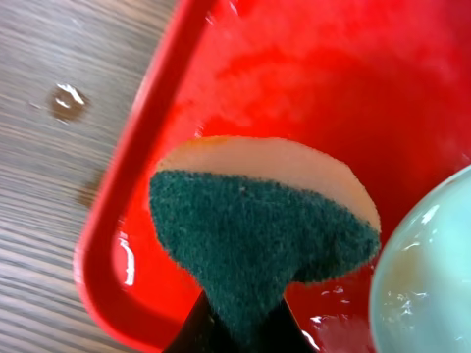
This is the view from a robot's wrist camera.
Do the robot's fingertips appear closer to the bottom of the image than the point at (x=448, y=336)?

no

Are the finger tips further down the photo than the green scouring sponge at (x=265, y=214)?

yes

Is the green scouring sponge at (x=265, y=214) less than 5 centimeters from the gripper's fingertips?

yes

